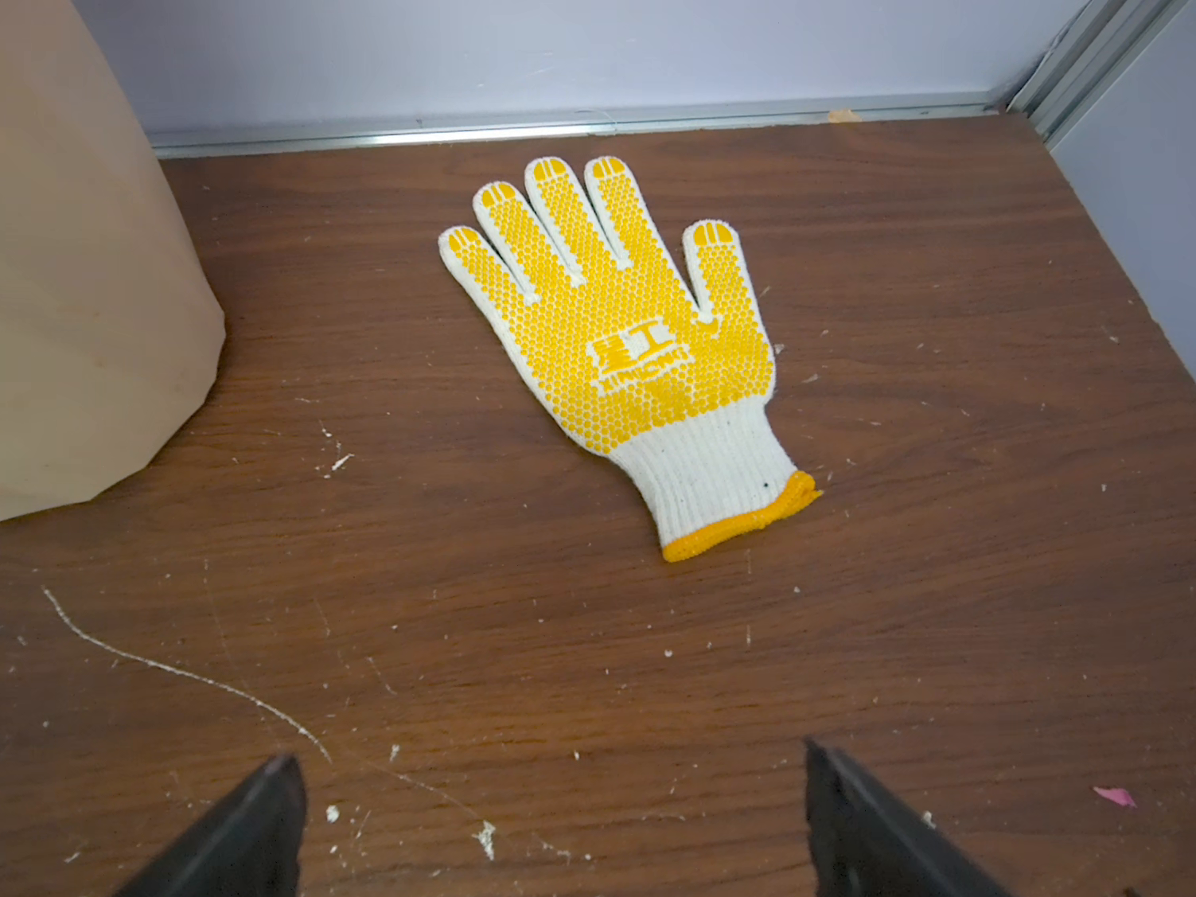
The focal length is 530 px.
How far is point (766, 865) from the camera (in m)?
0.19
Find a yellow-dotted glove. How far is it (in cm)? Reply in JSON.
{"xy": [644, 363], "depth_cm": 26.2}
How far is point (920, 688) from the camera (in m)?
0.22
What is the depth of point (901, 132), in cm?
34.3
